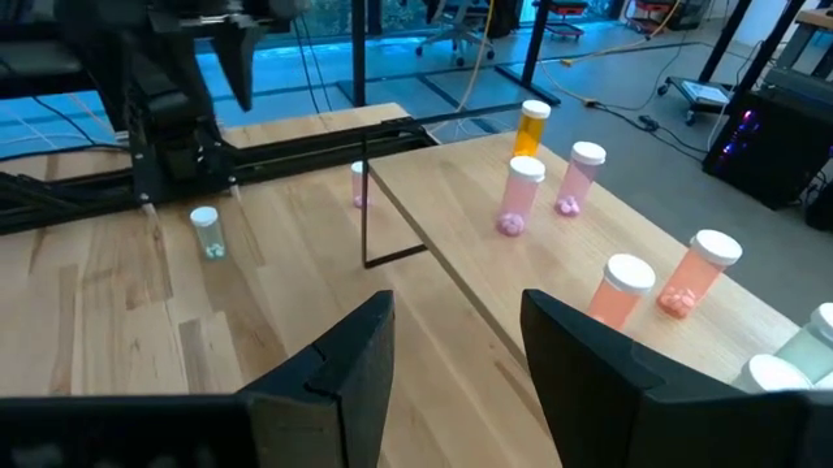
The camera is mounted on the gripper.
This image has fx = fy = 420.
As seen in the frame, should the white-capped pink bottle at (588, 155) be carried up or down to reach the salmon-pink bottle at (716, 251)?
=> Down.
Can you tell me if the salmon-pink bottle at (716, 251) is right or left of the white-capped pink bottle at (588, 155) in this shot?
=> Right.
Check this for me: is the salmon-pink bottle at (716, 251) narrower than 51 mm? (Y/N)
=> Y.
